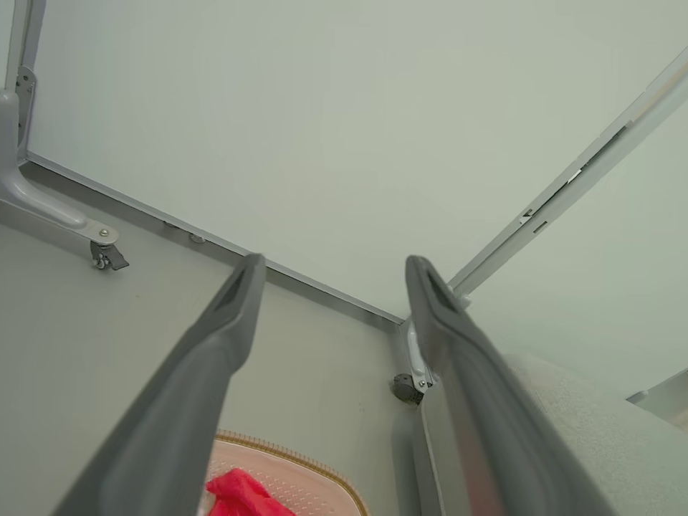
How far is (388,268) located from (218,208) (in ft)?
1.35

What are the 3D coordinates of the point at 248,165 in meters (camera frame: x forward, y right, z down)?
(0.671, -0.186, -0.181)

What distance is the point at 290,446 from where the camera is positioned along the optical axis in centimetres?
61.3

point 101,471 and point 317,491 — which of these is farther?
point 317,491

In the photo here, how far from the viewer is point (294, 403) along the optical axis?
0.68m

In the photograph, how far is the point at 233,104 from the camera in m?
0.60

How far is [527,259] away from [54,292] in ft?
3.23

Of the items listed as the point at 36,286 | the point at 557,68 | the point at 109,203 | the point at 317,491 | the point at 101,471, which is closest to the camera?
the point at 101,471

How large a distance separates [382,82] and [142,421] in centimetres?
64.5

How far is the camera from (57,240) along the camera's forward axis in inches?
24.37

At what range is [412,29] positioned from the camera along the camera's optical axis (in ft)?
1.83

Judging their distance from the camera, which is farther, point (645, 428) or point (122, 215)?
point (122, 215)

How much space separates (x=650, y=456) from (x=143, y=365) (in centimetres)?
81.0

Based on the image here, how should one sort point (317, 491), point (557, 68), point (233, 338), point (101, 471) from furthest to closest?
point (557, 68) → point (317, 491) → point (233, 338) → point (101, 471)

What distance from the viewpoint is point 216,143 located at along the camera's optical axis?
0.64 metres

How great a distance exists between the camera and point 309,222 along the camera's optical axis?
759 millimetres

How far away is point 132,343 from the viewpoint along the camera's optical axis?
1.893 ft

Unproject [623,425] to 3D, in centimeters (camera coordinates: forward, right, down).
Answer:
(57.5, 44.9, 27.0)

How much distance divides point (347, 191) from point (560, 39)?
1.464ft

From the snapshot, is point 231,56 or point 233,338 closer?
point 233,338

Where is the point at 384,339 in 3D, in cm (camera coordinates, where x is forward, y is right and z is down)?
(98.6, 11.2, 22.6)

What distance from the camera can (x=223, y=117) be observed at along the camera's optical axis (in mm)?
613

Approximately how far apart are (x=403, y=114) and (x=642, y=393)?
1.32 meters
